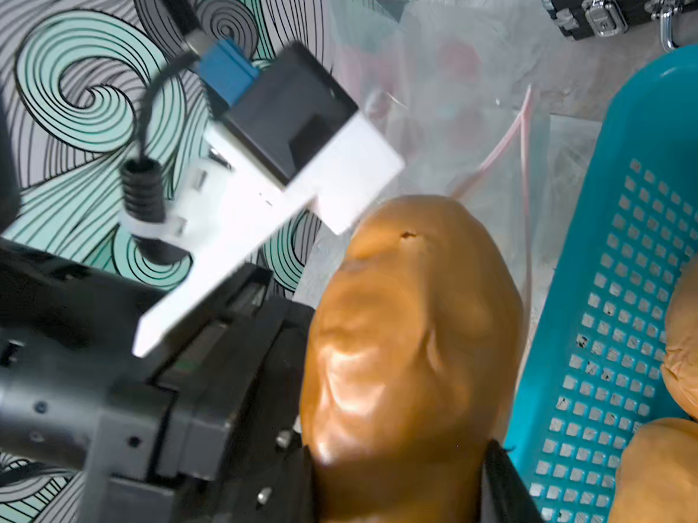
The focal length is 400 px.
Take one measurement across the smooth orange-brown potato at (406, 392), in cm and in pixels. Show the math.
Physical size ≈ 4.7 cm
Opposite edges: (305, 373), (508, 412)
Size in the image = sqrt((508 - 305)^2 + (412 - 373)^2) = 207 px
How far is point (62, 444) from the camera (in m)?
0.11
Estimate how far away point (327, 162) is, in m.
0.11
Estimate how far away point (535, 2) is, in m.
0.47
